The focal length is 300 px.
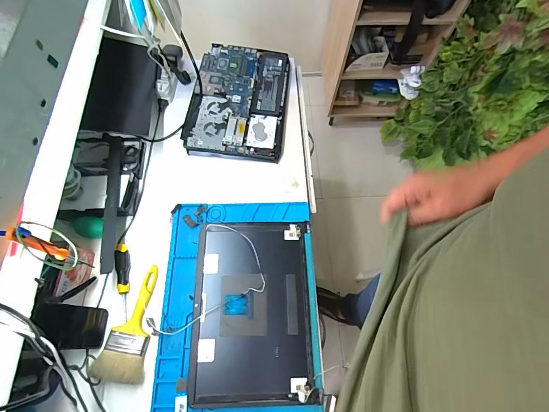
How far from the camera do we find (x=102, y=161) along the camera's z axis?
759 mm

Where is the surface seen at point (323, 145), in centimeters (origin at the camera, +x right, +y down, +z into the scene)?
(28.2, -34.5, 174.4)

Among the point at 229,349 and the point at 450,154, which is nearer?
the point at 229,349

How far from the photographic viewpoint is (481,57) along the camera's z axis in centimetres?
102.1

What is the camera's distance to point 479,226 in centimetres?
26.4

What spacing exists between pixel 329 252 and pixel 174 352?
954mm

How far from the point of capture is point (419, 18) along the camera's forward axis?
1.151 metres

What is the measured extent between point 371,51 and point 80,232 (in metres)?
1.309

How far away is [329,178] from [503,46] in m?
0.984

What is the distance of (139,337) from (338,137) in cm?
148.7

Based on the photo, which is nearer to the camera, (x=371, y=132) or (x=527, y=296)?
(x=527, y=296)

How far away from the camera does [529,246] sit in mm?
201

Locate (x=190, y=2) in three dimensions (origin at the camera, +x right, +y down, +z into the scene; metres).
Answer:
(-0.427, -1.029, 1.542)

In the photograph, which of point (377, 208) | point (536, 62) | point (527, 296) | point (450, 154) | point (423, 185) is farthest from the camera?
point (377, 208)

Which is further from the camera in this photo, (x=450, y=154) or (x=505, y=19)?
(x=450, y=154)

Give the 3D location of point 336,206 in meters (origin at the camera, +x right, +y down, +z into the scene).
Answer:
(0.313, 0.001, 1.536)

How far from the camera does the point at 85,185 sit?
0.718m

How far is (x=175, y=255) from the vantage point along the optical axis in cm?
67.9

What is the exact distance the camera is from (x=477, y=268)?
0.242m

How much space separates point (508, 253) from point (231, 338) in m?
0.521

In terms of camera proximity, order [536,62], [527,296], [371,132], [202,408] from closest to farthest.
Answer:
1. [527,296]
2. [202,408]
3. [536,62]
4. [371,132]

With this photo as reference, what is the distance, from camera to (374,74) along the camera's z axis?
4.607 feet

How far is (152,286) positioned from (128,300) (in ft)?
0.179
